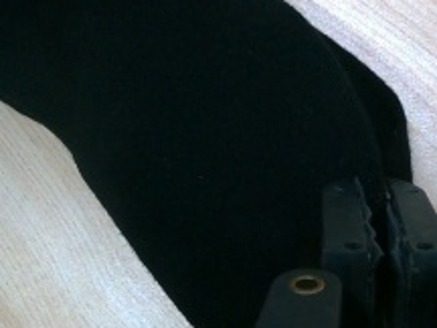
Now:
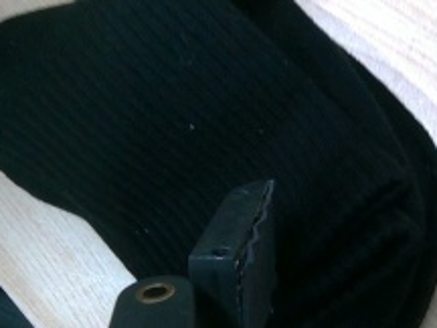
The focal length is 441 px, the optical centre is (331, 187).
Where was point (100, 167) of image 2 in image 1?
moved
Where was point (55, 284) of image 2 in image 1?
[11, 271]
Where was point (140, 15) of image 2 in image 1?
moved
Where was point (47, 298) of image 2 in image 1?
[3, 284]
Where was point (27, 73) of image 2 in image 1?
moved
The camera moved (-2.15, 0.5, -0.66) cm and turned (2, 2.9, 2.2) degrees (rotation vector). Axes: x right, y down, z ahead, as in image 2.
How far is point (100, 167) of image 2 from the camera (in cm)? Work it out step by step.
Same point in image 1: it moved, so can't triangulate
Depth by eye: about 12.7 cm
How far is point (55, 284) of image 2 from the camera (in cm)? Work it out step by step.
Same point in image 1: (11, 271)
Lens distortion: small
Without the rotation = (11, 271) rotated by (-2, -2.9, -2.2) degrees = (-23, 304)
Disparity in x = -23 - 55 = -78 px
Pixels from centre = -23 - 331 = -354 px
Depth = (focal length * move right - pixels from centre * move ahead) / disparity = (441 * (-2.15) - (-354) * (-0.66)) / (-78) = (-948.15 - 233.64) / (-78) = -1181.79 / (-78) = 15.2 cm
